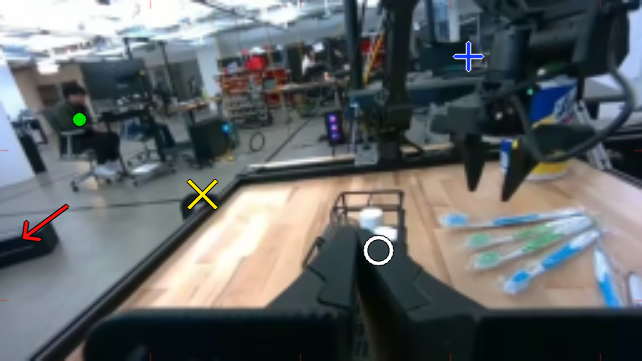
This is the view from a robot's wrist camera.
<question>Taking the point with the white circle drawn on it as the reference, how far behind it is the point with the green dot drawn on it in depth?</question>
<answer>322.4 cm.</answer>
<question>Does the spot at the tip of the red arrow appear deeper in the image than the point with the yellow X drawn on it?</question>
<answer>Yes.</answer>
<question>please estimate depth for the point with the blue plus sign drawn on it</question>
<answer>117.9 cm.</answer>
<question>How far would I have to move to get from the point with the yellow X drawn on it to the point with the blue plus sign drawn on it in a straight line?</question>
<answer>104.7 cm.</answer>
